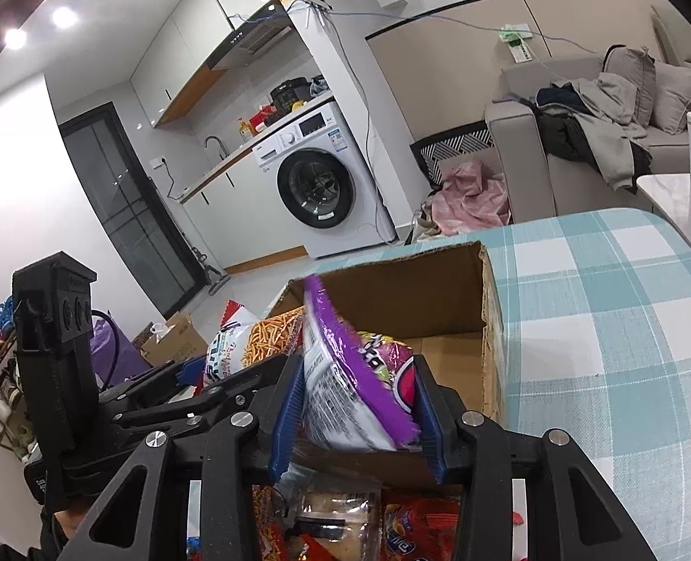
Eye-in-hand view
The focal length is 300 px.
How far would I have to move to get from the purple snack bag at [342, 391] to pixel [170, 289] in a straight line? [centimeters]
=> 270.3 centimeters
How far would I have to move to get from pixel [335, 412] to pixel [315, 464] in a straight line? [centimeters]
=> 15.2 centimeters
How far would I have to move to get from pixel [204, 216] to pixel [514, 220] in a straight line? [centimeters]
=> 232.0 centimeters
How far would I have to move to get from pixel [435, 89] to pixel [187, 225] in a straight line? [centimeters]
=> 230.1 centimeters
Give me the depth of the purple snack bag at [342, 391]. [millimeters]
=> About 88 millimeters.
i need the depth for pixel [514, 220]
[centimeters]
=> It's about 109.6 centimeters away.
